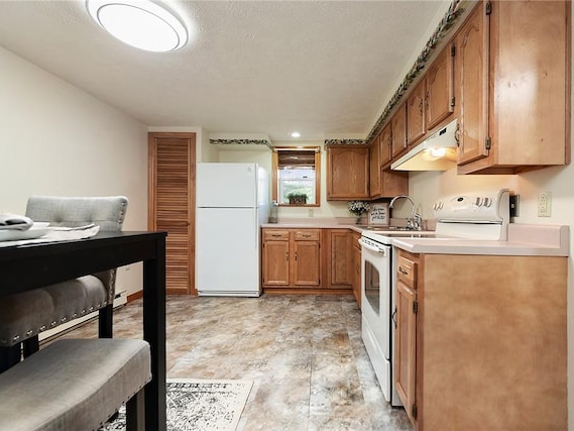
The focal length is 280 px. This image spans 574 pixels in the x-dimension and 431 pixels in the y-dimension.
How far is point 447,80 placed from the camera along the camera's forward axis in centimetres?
155

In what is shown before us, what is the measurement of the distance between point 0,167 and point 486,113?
304 centimetres

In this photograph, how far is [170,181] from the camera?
3.83m

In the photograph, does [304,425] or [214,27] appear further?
[214,27]

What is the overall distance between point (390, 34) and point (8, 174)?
2854 mm

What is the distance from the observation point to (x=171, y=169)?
3830 mm

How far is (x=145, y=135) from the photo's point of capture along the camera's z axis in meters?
3.77

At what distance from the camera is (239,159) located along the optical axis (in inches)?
173

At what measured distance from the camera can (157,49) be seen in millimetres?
1904

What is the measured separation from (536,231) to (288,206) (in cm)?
335

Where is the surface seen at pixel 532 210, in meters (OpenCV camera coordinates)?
(1.19, -0.02, 1.29)

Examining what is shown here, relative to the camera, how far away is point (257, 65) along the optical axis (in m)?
2.19

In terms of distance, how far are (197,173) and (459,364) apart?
3.39 meters

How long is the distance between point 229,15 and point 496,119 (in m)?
1.54

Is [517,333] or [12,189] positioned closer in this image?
[517,333]

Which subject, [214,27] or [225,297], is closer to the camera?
[214,27]

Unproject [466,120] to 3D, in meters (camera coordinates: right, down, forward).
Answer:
(0.90, -0.47, 1.34)

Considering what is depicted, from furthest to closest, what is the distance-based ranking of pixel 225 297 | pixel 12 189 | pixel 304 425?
pixel 225 297 → pixel 12 189 → pixel 304 425

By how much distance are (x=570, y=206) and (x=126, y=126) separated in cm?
396

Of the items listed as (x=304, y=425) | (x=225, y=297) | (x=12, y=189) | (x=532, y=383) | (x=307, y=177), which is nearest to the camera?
(x=532, y=383)

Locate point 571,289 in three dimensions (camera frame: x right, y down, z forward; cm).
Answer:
(116, 30, 108)

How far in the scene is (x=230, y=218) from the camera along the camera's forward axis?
3.64 meters

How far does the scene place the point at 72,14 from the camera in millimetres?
1720
